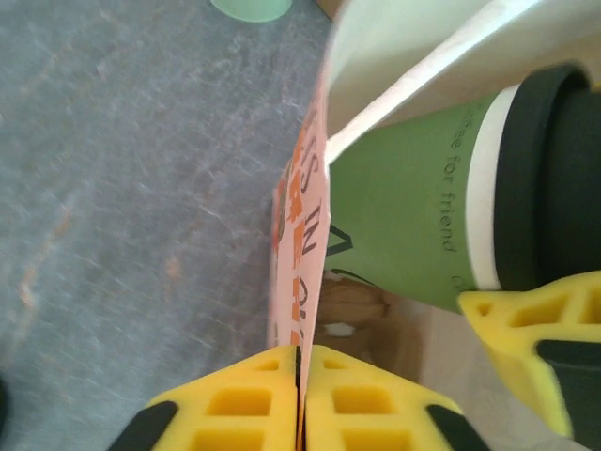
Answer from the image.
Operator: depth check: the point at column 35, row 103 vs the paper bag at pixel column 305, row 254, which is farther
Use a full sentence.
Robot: Given the point at column 35, row 103 and the paper bag at pixel column 305, row 254, the farther one from the lens is the point at column 35, row 103.
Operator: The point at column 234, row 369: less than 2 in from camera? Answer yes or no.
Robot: No.
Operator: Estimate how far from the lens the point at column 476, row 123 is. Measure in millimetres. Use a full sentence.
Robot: Seen from the camera, the point at column 476, row 123 lies at a depth of 107 mm.
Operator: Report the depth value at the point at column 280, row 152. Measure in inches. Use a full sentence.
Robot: The camera sees the point at column 280, row 152 at a depth of 14.8 in.
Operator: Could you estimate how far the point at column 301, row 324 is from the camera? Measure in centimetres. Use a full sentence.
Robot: The z-distance from the camera to the point at column 301, row 324 is 8.7 cm.
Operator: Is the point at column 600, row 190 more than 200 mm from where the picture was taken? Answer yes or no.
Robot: No.
